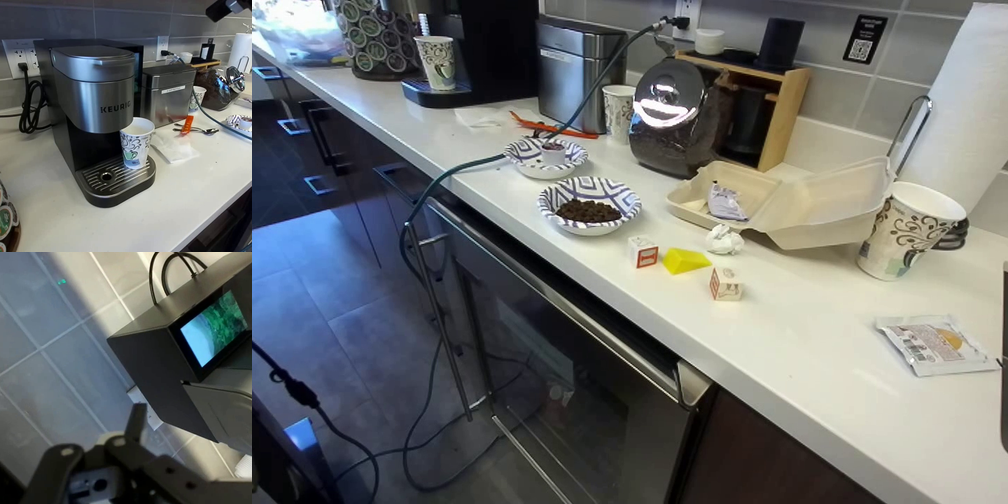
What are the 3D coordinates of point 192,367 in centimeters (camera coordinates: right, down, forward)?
(8.0, -1.2, 34.1)

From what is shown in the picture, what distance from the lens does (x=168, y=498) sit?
80 mm

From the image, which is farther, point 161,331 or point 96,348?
point 96,348

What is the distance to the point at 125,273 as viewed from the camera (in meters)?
0.678

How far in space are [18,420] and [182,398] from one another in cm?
34.6

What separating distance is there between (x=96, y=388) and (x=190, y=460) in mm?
331

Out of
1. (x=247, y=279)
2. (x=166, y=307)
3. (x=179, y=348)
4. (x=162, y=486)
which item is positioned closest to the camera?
(x=162, y=486)

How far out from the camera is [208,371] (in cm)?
35.1

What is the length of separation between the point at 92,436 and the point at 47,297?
0.999 feet

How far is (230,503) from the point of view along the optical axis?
7.0 cm

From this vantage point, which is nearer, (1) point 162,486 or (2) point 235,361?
(1) point 162,486

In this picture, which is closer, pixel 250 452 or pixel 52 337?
pixel 250 452

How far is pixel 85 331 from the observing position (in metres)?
0.644

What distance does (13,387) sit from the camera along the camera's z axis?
1.955 feet

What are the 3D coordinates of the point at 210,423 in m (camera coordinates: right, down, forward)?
(0.118, 0.063, 0.392)

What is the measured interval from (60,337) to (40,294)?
0.296 ft

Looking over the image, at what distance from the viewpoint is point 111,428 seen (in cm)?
67.4

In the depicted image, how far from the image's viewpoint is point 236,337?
36.5cm

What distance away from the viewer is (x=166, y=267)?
0.674 m

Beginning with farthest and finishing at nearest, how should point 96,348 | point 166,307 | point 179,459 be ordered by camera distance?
point 179,459 > point 96,348 > point 166,307

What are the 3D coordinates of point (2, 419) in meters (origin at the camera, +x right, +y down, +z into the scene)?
(-0.231, 0.080, 0.591)

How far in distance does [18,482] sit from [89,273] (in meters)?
0.449

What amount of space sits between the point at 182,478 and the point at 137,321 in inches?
16.41
